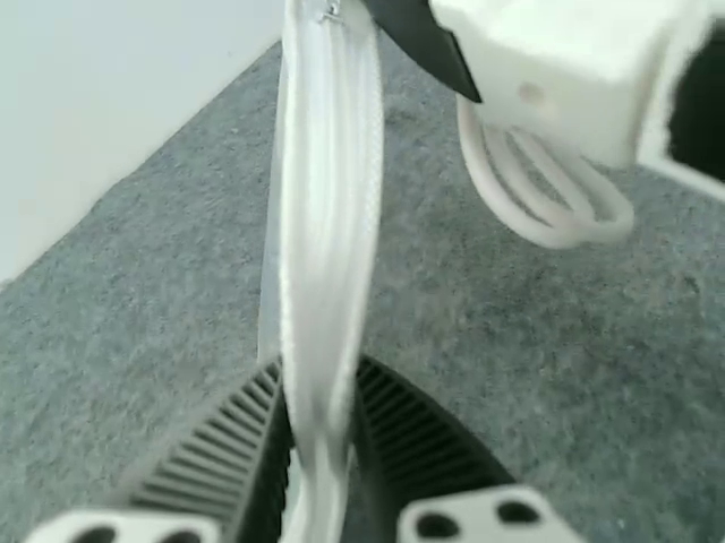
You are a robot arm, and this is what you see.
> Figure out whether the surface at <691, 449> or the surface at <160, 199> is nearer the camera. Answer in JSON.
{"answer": "surface at <691, 449>"}
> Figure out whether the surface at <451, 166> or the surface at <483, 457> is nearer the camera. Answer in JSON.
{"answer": "surface at <483, 457>"}
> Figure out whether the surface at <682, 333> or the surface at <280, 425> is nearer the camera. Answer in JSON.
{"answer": "surface at <280, 425>"}
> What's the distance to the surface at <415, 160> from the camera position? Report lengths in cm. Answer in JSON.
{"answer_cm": 36.6}
